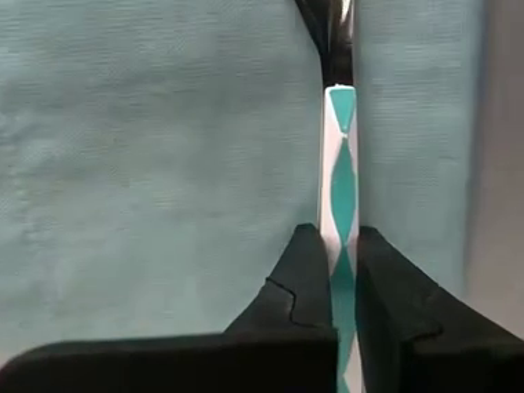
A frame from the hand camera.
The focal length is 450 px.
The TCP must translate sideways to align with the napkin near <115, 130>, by 5 centimeters to the left.
